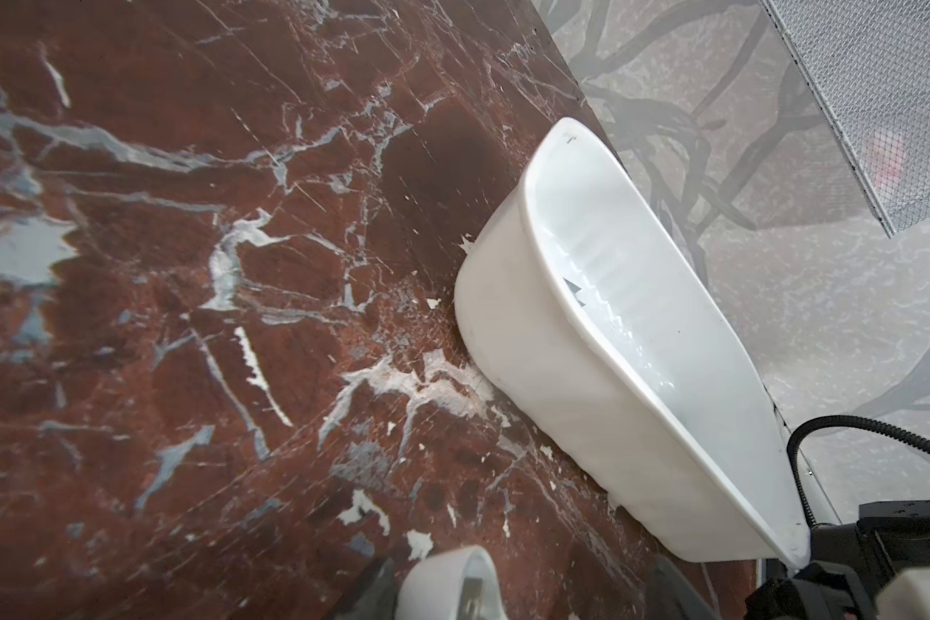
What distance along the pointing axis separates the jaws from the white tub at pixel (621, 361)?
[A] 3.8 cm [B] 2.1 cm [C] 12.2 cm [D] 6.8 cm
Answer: [D] 6.8 cm
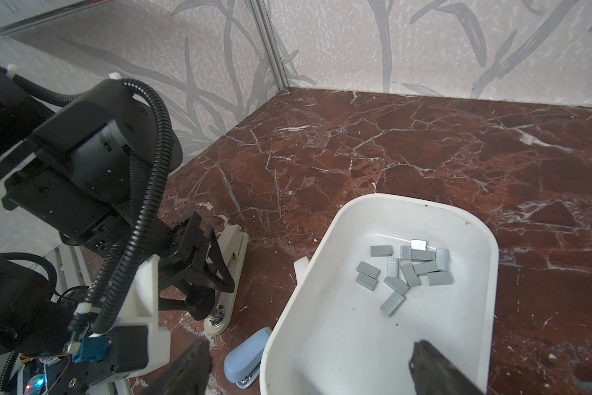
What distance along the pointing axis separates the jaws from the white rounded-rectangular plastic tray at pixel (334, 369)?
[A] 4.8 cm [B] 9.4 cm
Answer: [B] 9.4 cm
